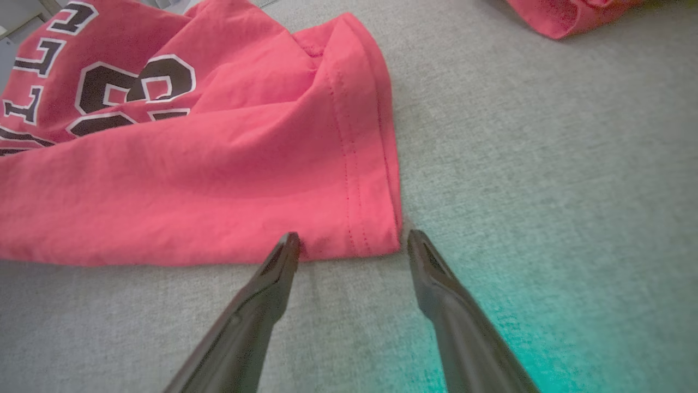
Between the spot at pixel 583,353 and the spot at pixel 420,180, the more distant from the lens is the spot at pixel 420,180.
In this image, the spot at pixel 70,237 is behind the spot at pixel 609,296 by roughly 4.8 centimetres.
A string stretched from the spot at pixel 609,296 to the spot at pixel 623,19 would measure 14.1 centimetres.
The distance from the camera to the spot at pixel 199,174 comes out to 12.4 centimetres.
